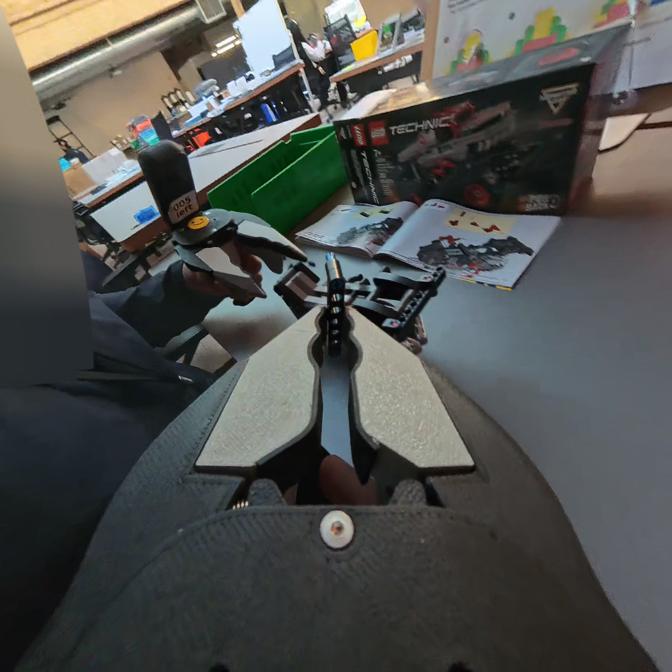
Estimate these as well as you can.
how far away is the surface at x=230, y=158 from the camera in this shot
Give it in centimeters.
100.6 centimeters.
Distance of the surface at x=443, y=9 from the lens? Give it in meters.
0.404 meters.
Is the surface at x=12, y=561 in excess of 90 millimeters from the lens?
Yes.
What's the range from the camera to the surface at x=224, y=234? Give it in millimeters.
340 millimeters.
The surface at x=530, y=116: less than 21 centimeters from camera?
No.
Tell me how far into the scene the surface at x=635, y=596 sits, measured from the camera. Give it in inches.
5.6 inches.
